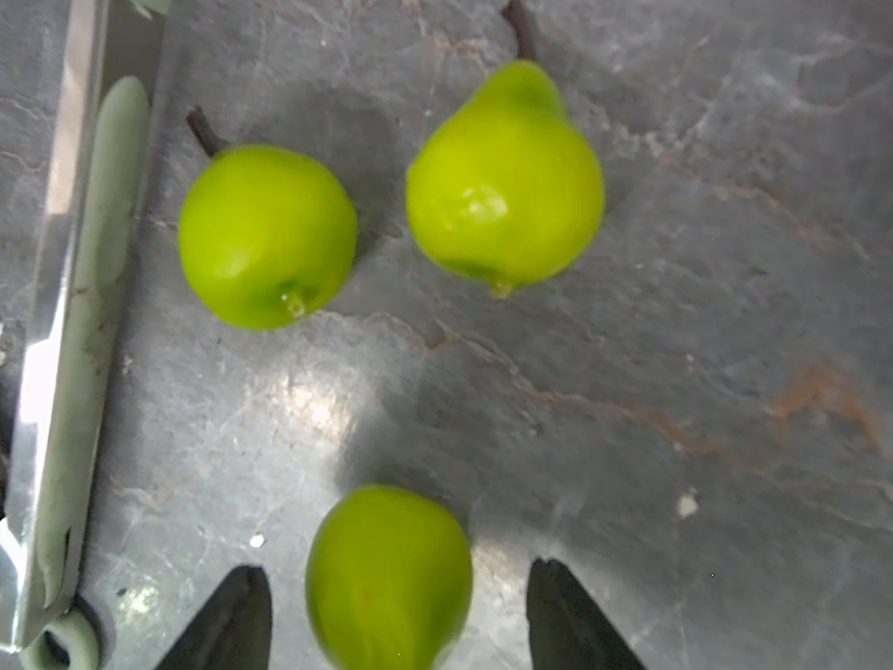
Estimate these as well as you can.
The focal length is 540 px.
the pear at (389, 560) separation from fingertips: 0.4 in
